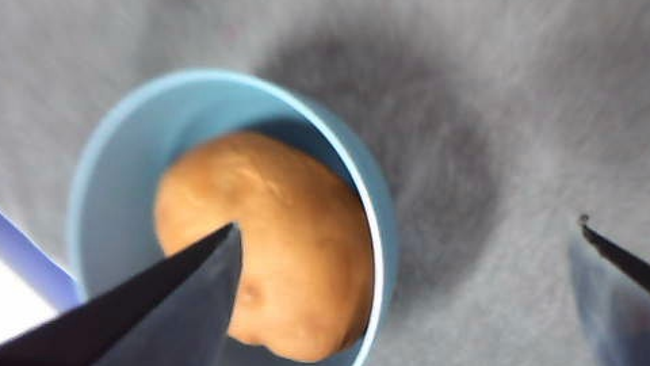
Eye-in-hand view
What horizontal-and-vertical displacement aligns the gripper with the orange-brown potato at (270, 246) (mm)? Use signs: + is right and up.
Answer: (-45, -35)
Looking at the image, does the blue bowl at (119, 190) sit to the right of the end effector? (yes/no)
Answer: no
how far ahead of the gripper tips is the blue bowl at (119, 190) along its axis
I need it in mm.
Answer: 89
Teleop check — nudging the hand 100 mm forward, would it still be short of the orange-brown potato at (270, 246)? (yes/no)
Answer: no
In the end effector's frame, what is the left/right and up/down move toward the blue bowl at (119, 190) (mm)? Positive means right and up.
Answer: (-109, -35)
